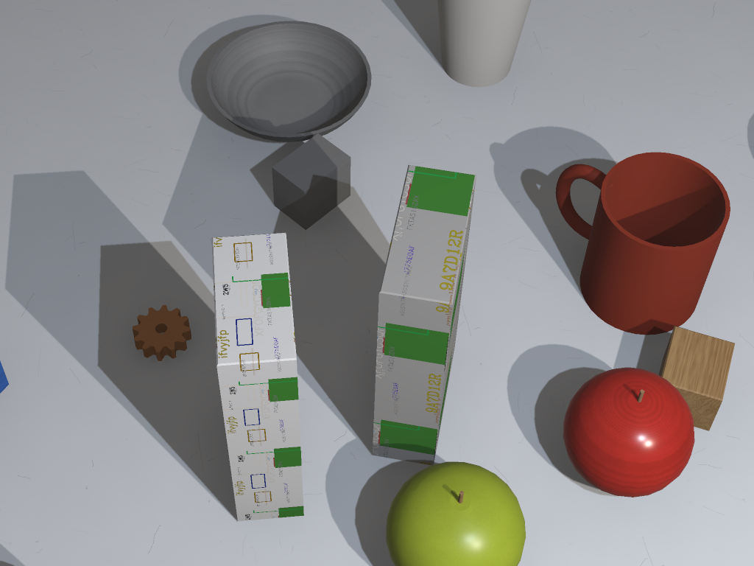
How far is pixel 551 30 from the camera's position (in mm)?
1074

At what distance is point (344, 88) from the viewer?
1014 mm

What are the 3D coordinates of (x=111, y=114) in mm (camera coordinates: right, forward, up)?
(-204, 1006, 129)

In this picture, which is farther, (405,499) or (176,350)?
(176,350)

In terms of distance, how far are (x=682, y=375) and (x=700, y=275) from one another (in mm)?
71

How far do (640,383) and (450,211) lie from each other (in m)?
0.165

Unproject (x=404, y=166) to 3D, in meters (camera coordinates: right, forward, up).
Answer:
(0.021, 0.980, 0.087)

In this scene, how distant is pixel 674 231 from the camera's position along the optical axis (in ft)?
3.009

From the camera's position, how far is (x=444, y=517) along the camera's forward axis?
0.727 metres

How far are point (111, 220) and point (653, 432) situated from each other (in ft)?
1.364

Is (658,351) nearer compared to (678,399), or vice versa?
(678,399)

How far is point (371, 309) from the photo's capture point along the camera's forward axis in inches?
35.48

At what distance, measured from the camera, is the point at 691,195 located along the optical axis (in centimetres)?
88.4

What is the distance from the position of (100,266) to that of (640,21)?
0.489m

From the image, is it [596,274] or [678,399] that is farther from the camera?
[596,274]

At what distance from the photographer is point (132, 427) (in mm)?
841

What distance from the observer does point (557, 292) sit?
91.3cm
